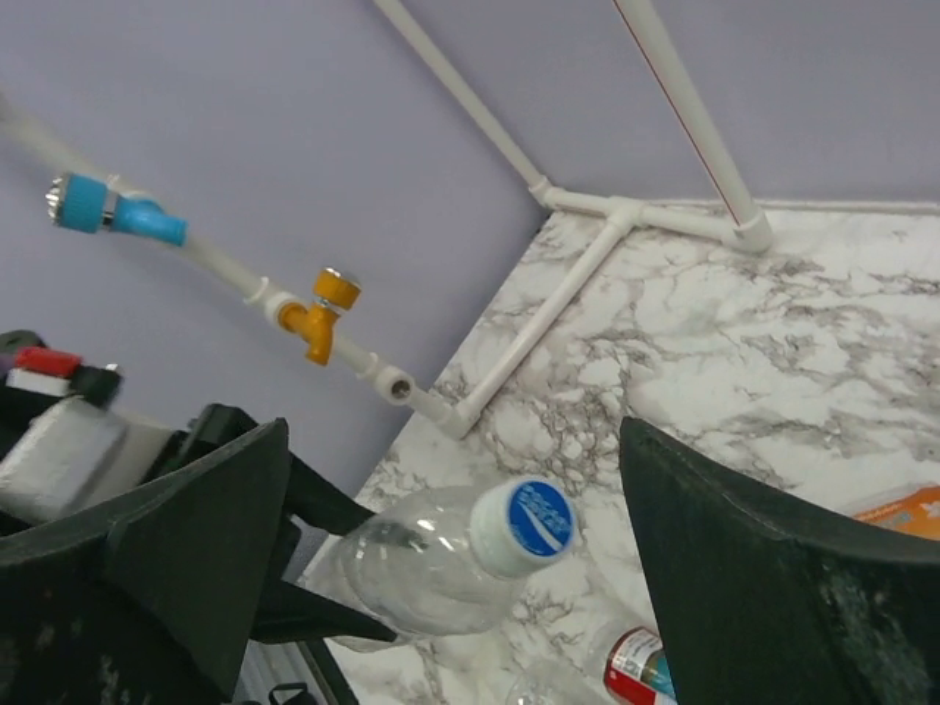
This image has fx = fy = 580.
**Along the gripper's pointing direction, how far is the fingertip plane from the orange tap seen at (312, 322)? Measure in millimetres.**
Roughly 264 mm

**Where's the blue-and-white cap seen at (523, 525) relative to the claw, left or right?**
Right

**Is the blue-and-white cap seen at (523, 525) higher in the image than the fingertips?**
No

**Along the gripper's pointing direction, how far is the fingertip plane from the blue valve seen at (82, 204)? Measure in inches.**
Roughly 9.5 in

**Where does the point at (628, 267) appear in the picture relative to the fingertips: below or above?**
Above

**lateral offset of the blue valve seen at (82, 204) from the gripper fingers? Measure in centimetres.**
25.3 cm to the left

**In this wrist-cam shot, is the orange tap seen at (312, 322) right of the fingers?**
No

